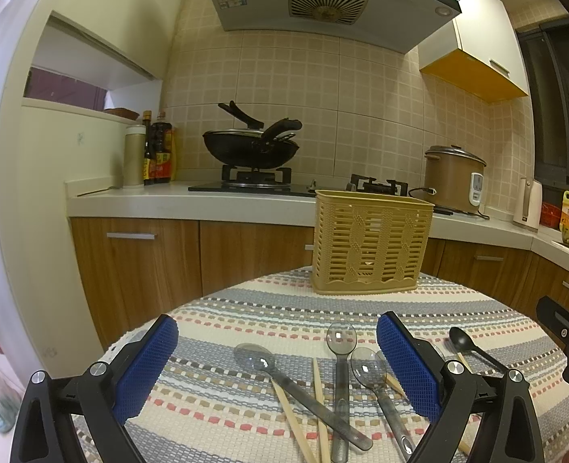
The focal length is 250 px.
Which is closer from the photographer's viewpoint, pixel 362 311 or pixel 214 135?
pixel 362 311

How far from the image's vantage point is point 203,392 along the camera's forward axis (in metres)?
0.17

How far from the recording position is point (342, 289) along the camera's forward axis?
35.4 centimetres

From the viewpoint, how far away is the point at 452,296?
341 mm

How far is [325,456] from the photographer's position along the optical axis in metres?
0.12

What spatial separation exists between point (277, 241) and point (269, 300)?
0.648 ft

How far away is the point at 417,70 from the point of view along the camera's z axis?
3.045ft

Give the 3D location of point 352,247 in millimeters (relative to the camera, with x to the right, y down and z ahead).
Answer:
(95, 21, 337)

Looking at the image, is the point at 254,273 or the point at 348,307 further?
the point at 254,273

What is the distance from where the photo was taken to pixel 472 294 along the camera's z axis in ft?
1.11

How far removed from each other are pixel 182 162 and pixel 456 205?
1144 millimetres

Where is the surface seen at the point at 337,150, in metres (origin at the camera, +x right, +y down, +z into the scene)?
(0.233, -0.355, 1.035)

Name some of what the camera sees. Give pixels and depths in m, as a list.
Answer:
- wok (252, 147): 0.646 m
- black spoon (470, 346): 0.207 m
- tan slotted utensil basket (371, 242): 0.336 m

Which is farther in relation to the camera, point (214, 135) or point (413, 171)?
point (413, 171)

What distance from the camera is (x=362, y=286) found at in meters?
0.35

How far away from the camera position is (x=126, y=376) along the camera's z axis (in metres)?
0.06

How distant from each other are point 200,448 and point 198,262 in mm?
439

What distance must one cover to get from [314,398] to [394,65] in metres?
1.32
